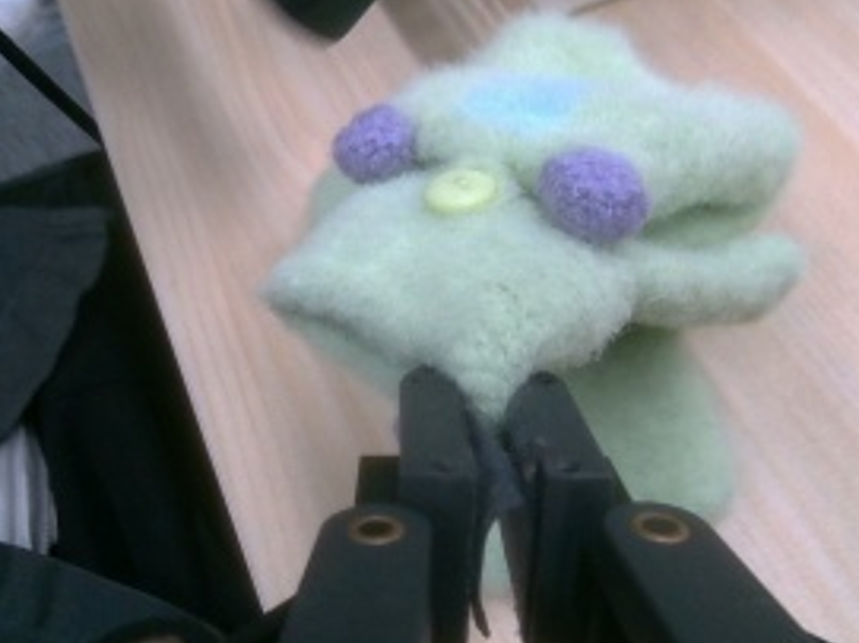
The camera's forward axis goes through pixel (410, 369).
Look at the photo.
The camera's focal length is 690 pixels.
> Tell me the x, y and z of the small purple pom-pom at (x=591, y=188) as seen from the camera, in inches, with x right, y down, z forward.
(0.9, -0.9, 3.4)
> Locate the plush toy in 3D relative to the camera. Output x, y, z in inches, where the axes are x right, y down, z forward.
(0.7, -0.9, 3.6)
> Estimate where the yellow button is relative to the camera in 3D, returning x, y, z in inches with axes x right, y down, z forward.
(0.3, -1.0, 3.7)
